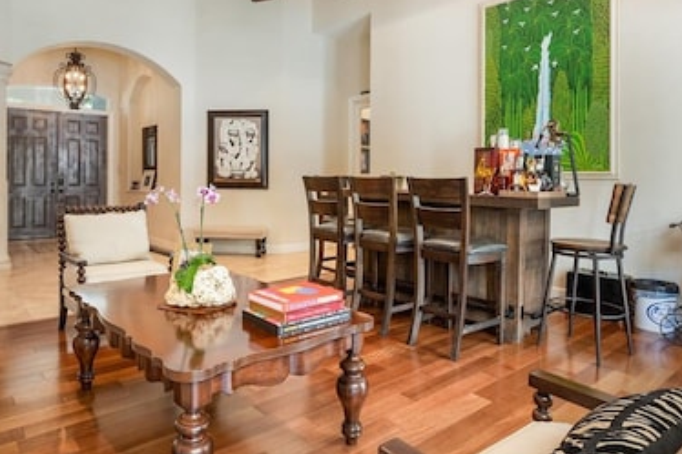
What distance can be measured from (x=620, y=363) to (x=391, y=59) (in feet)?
12.6

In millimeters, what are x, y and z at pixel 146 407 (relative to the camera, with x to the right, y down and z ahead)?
(-918, 833, 2340)

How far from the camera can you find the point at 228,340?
1.81 metres

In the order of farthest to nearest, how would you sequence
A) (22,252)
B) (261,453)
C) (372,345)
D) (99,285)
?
(22,252), (372,345), (99,285), (261,453)

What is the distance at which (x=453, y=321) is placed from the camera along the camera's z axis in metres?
3.55

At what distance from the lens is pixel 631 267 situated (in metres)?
4.11

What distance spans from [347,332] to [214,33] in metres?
5.47

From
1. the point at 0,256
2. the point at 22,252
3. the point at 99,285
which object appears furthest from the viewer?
the point at 22,252

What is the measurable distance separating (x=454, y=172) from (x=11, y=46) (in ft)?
15.9

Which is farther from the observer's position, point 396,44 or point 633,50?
point 396,44

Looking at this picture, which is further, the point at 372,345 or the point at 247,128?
the point at 247,128

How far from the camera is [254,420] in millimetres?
2289

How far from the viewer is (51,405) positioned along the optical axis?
2299mm

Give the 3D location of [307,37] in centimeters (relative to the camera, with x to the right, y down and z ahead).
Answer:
(-50, -273, 683)

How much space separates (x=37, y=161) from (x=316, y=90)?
184 inches

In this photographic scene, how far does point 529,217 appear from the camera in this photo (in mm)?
3488

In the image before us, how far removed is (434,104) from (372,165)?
3.62 feet

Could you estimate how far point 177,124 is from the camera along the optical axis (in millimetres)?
6285

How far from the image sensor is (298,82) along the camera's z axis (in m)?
6.81

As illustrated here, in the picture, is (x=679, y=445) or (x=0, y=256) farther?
(x=0, y=256)

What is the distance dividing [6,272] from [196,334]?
14.6 feet

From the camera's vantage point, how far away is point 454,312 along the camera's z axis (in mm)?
3480

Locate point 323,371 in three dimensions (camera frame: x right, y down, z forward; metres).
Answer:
(-0.11, 0.79, 2.88)
